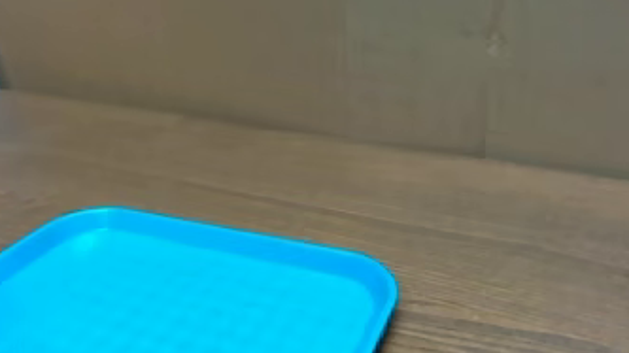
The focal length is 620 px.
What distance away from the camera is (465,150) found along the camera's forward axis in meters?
0.65

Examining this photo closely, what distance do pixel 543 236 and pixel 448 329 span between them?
0.476 feet

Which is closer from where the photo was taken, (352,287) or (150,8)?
(352,287)

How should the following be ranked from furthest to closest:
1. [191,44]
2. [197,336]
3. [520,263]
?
[191,44]
[520,263]
[197,336]

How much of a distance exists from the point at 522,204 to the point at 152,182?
35.5 centimetres

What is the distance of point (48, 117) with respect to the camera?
815mm

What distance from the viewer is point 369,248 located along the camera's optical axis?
0.49 metres

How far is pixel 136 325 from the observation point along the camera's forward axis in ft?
1.32

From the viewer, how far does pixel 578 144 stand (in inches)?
23.25

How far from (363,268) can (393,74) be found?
27.4 cm

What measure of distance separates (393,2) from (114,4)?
1.279 ft

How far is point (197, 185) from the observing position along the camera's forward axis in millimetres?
604

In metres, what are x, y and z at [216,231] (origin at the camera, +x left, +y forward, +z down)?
(0.079, 0.489, 0.044)

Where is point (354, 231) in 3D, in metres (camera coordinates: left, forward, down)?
(-0.033, 0.514, 0.046)

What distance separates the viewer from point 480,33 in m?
0.58

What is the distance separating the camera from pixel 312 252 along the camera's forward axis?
1.498ft

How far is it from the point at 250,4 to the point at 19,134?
1.120ft

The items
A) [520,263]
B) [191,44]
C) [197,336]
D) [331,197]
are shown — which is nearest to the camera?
[197,336]

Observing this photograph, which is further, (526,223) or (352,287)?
(526,223)

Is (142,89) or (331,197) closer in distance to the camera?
(331,197)

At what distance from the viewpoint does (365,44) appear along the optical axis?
642 millimetres

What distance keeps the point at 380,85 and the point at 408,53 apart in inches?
1.93

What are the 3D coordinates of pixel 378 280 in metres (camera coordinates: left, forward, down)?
(-0.044, 0.423, 0.071)
